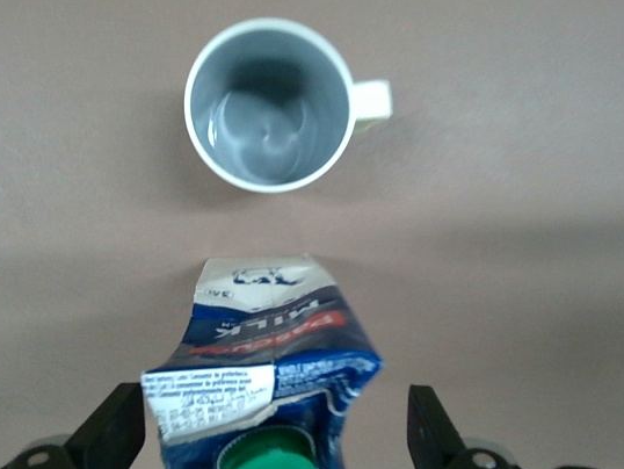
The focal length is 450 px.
Query: Is the spot at pixel x=581, y=361 nearer the camera than the spot at pixel x=43, y=213, or is it the reverse?
Result: the spot at pixel x=43, y=213
Query: How far off is the spot at pixel x=483, y=237 from whoever took this picture? A rough figure will do.
Result: 339 mm
Query: How far back from the lens is the spot at pixel x=476, y=380? A rough figure will do.
Result: 347 mm
Query: What's the camera depth reading for the spot at pixel x=406, y=74? A rough figure will do.
Result: 322 mm
